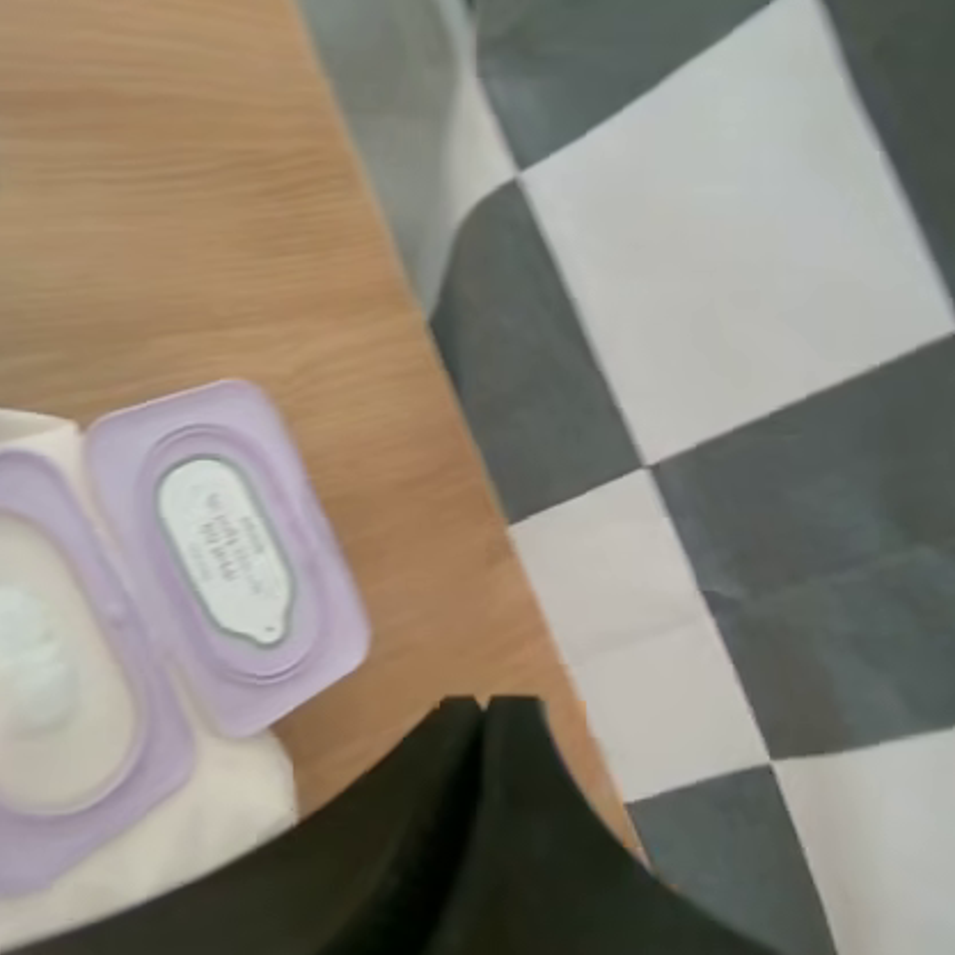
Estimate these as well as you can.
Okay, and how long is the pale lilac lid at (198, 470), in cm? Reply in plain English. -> My estimate is 11.0 cm.
